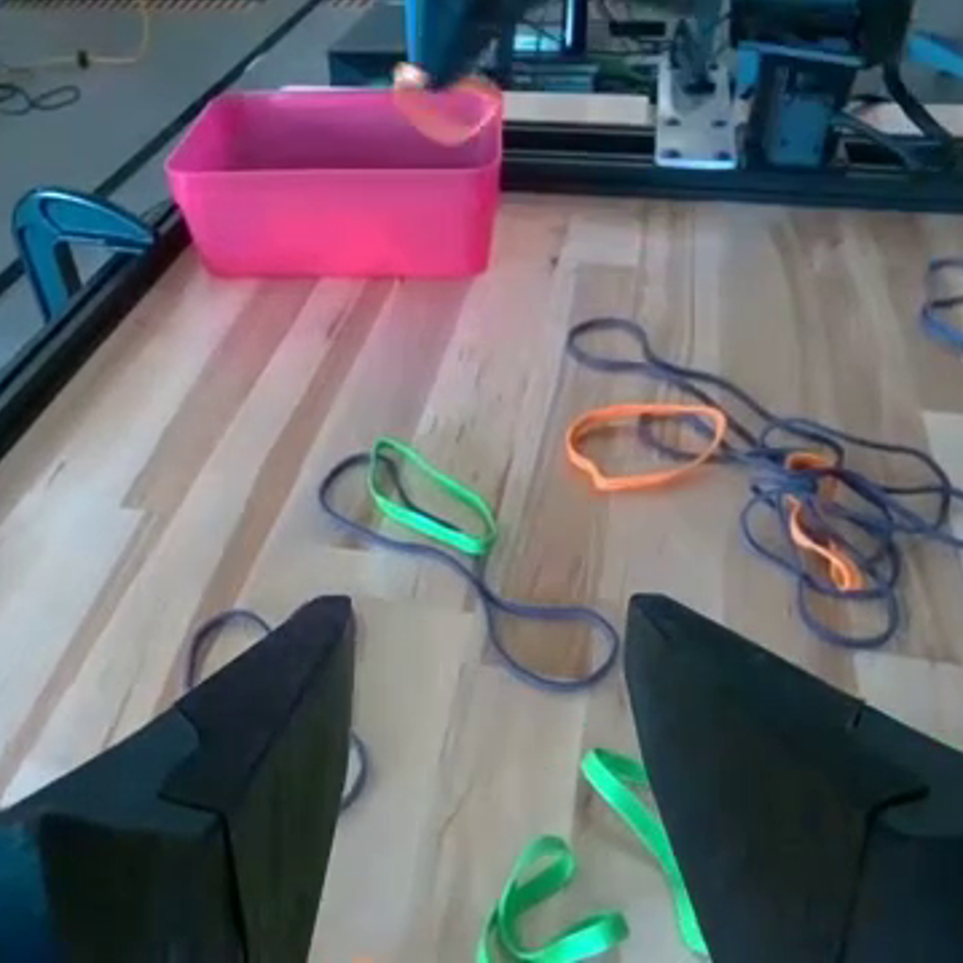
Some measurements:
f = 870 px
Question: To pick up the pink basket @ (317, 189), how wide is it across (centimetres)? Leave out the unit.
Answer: 17.5

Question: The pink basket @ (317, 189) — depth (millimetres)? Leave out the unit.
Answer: 460

